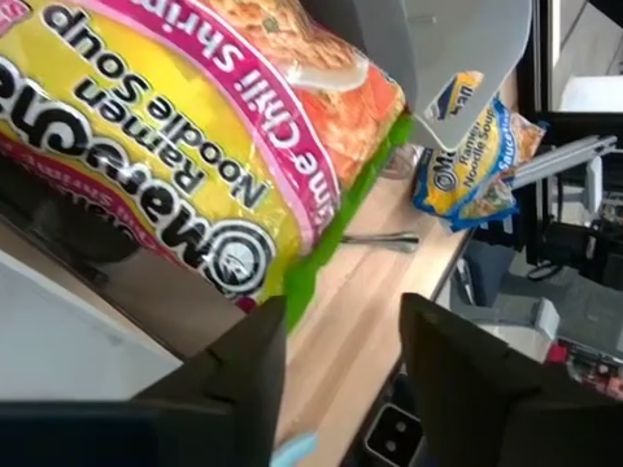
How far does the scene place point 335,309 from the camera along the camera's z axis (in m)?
0.304

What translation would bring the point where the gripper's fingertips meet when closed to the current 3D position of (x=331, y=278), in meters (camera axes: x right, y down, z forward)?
(0.005, 0.011, 0.184)

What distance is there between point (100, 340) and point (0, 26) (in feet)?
0.378

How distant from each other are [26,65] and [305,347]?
23.0 centimetres

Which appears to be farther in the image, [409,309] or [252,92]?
[252,92]

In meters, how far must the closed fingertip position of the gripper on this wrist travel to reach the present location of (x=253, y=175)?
0.045

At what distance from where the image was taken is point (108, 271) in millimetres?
165

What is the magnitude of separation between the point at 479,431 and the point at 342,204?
84 millimetres

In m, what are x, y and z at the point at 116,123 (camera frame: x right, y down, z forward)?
(-0.048, -0.027, 0.103)

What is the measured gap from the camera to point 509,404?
0.059 metres

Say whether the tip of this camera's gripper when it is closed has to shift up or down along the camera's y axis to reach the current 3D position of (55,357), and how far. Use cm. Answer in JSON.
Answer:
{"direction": "down", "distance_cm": 2.6}

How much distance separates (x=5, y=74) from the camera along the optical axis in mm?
94

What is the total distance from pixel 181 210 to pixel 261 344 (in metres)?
0.049

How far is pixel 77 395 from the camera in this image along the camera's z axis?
0.537 feet

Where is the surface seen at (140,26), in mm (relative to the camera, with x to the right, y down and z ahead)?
(-44, -54, 108)

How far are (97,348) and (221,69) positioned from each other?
0.119m

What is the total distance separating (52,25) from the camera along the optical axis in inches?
3.87

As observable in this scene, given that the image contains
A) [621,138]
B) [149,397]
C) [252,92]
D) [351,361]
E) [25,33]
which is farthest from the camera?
[621,138]

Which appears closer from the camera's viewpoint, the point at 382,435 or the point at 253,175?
the point at 253,175

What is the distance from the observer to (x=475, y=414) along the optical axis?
0.068 m

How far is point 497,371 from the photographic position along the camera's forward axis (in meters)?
0.066

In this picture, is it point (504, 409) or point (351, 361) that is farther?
point (351, 361)

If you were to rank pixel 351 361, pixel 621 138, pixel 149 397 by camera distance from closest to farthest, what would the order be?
1. pixel 149 397
2. pixel 351 361
3. pixel 621 138

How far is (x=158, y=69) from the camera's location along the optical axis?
0.110 m

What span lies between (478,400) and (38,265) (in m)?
0.146

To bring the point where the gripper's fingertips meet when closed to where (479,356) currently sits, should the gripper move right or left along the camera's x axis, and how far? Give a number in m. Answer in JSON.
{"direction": "right", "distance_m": 0.020}

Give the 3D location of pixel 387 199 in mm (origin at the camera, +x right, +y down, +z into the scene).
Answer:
(59, -27, 328)
